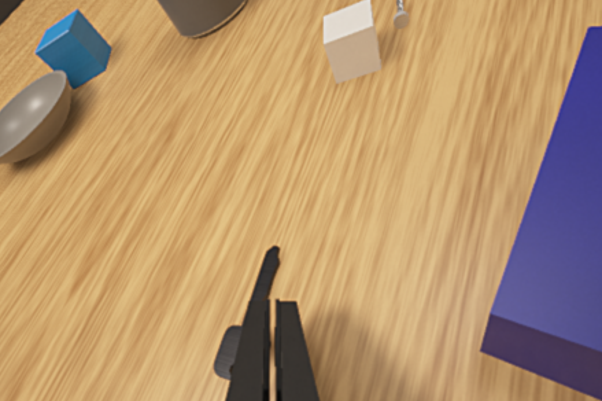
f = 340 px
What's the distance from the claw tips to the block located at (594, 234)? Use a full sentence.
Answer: The gap between the jaw tips and the block located at (594, 234) is about 7.7 cm.
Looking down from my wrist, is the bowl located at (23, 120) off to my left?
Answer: yes
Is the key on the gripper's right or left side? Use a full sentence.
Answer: For alignment with the key, the direction of travel is left.
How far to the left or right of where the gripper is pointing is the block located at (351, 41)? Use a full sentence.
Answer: Measured left/right from the fingertips, the block located at (351, 41) sits 3.5 cm right.
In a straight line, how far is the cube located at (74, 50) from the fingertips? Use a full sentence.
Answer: From the fingertips, the distance to the cube located at (74, 50) comes to 31.4 cm.
